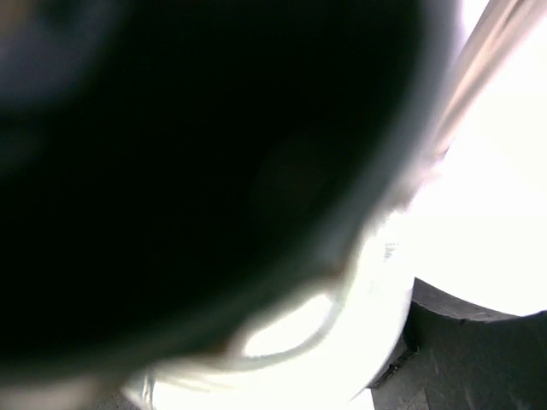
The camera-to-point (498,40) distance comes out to 15.5 cm.
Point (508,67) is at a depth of 16.7 cm.
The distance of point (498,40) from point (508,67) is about 2.0 cm.
